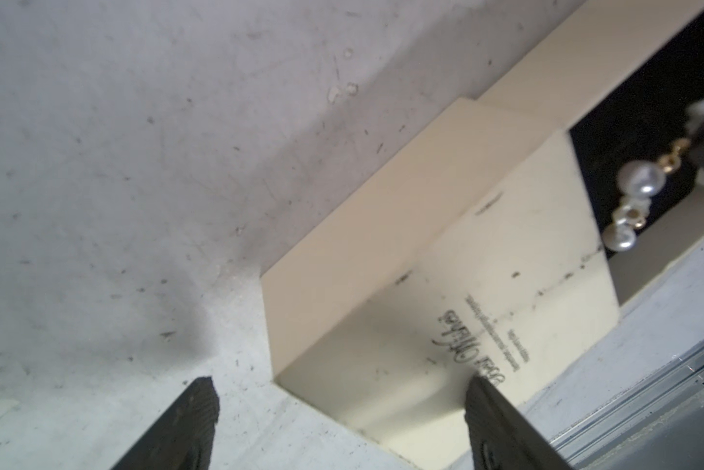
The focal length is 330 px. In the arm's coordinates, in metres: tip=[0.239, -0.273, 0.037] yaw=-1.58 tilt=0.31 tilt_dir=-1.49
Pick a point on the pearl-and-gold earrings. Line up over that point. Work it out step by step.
Pearl-and-gold earrings: pixel (638, 196)
Where the gripper would land: (327, 389)
Gap right in the image: about 0.082 m
Gap up in the image: about 0.052 m
Image right, in the arm's axes = (cos(yaw), sin(yaw)) = (cos(-1.58), sin(-1.58)) = (-0.009, -1.000)
Image up, in the arm's axes = (-sin(yaw), cos(yaw)) = (1.000, -0.009)
Move = gap right * image right + gap up * image up = 0.082 * (-0.009, -1.000) + 0.052 * (1.000, -0.009) = (0.051, -0.082) m
Target = tip + move = (0.239, -0.273) + (0.051, -0.082) = (0.290, -0.355) m
Distance to move = sqrt(0.051^2 + (-0.082)^2) = 0.097 m
Already lined up (within 0.02 m)? 0.097 >= 0.02, so no
